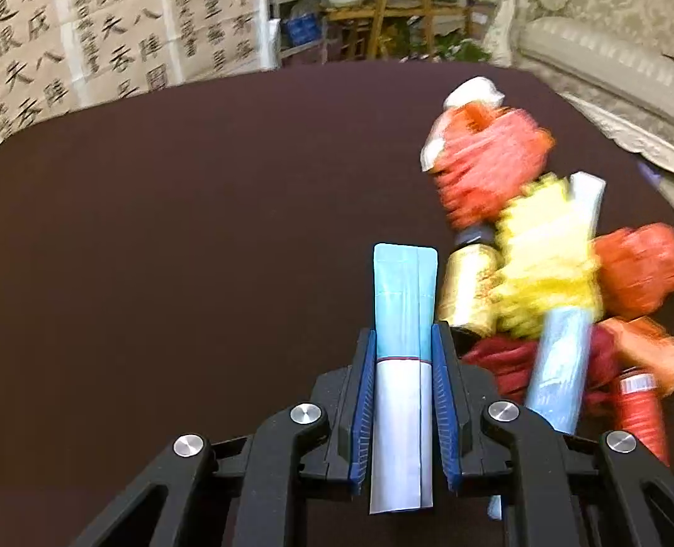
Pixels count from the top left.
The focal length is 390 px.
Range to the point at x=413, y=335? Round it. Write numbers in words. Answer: Four inches.
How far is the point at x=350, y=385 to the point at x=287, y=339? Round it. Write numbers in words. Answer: Four inches.
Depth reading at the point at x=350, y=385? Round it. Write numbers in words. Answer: Four inches.
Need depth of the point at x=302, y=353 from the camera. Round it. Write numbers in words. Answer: Seven inches.
